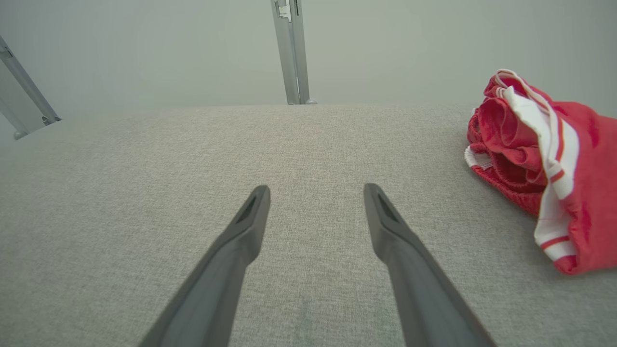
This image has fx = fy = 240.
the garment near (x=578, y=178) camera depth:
5.6 inches
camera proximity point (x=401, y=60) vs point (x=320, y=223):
Point (x=320, y=223)
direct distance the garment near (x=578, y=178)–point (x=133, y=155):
17.2 inches
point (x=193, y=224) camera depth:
8.4 inches
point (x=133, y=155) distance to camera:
12.3 inches
